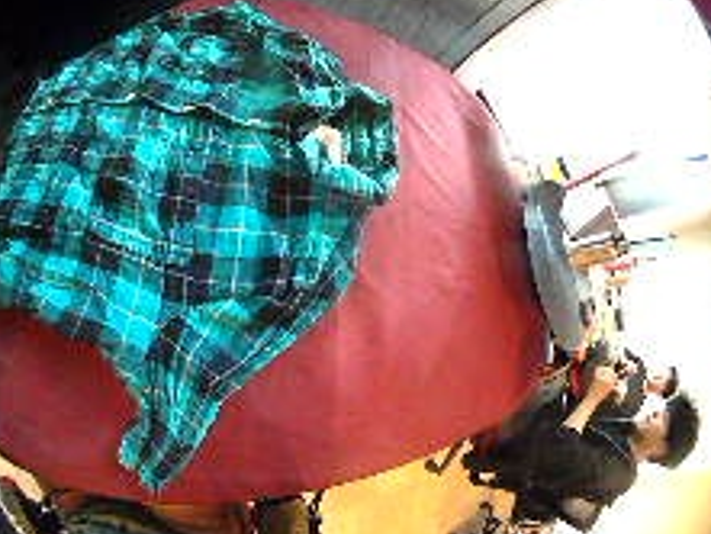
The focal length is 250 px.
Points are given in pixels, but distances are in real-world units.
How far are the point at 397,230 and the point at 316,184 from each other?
109mm

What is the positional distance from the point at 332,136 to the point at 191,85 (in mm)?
168

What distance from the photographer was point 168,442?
0.12 meters

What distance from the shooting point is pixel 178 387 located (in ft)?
0.47

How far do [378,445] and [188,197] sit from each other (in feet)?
0.95

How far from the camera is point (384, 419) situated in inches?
8.79

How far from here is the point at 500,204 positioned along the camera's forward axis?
0.44 metres

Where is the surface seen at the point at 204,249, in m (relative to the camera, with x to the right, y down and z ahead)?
(-0.122, -0.015, 0.181)

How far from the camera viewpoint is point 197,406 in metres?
0.14

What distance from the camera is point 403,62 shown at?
1.410 feet

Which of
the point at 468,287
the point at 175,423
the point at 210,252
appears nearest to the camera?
the point at 175,423

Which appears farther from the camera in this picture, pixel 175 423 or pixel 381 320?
pixel 381 320

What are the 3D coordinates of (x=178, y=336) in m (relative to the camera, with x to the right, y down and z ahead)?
(-0.131, 0.050, 0.154)

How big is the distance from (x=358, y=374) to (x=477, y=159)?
1.494 ft

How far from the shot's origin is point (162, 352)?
145 mm

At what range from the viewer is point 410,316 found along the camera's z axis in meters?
0.27

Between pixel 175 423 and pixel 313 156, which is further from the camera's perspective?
pixel 313 156

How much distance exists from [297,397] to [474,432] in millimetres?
257

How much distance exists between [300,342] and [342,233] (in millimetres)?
108

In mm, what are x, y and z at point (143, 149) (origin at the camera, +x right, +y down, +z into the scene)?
(-187, -106, 162)

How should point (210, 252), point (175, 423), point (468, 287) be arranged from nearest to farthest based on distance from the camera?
point (175, 423) < point (210, 252) < point (468, 287)

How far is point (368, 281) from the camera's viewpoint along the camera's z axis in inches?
9.91
